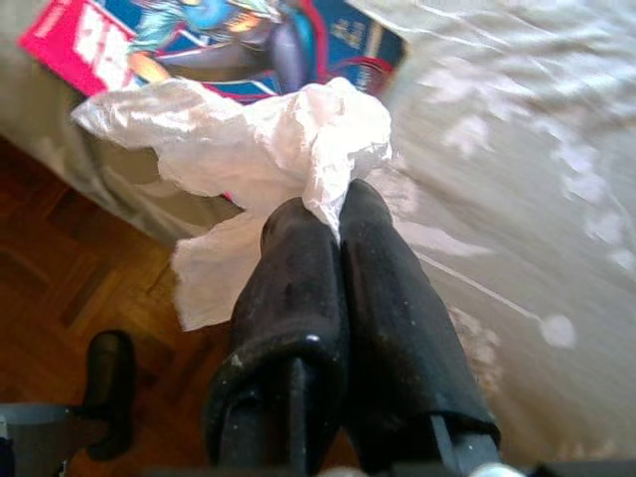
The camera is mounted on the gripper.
> Checking: how far is the crumpled tissue at (267, 149) from my camera right now? Answer in cm. Just the number.
9.9
> Report the depth value at the spot at (489, 211). Answer in cm. Just the number.
26.0
> Could you tell me how far apart the spot at (393, 51) and the spot at (413, 222) really are? Answer in cm. Just the number.
10.9
